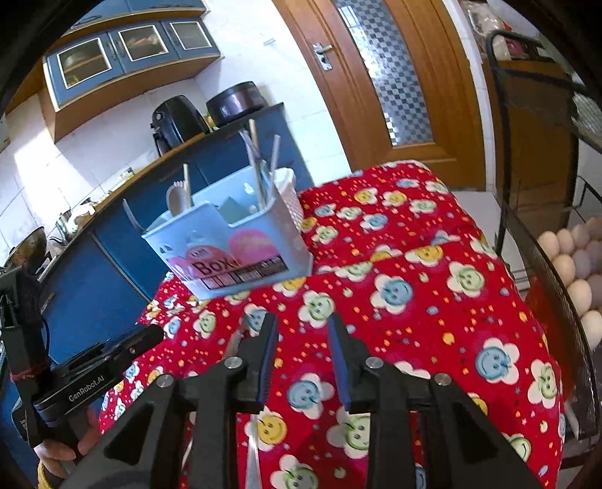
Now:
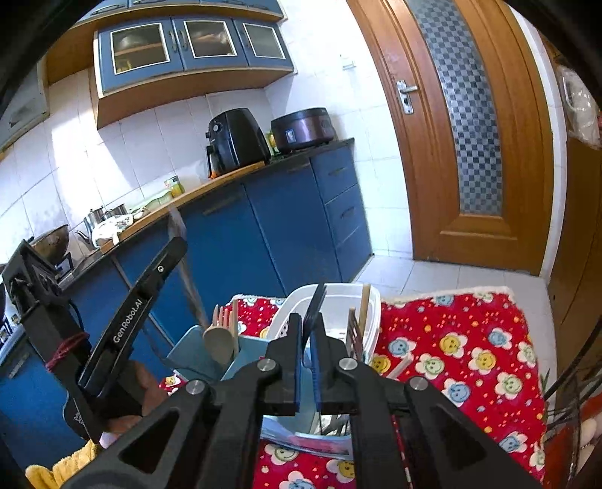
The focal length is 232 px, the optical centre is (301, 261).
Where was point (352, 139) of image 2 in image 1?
[281, 103]
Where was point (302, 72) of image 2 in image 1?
[228, 55]
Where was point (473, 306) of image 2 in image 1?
[381, 173]
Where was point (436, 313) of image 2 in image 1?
[349, 182]
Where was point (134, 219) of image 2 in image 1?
[103, 201]
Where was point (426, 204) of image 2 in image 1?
[359, 145]
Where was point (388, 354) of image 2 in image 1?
[316, 216]
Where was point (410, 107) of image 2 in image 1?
[328, 64]
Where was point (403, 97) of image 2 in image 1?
[320, 57]
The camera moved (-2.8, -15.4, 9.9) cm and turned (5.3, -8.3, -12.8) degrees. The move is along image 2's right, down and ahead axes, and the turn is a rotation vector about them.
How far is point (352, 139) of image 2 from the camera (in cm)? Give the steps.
Match in image 1: (281, 103)
Lens distortion: too large to triangulate
Estimated depth ≈ 114.9 cm
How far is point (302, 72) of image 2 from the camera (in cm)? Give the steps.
Match in image 1: (228, 55)
Lens distortion: too large to triangulate
Estimated depth ≈ 104.6 cm
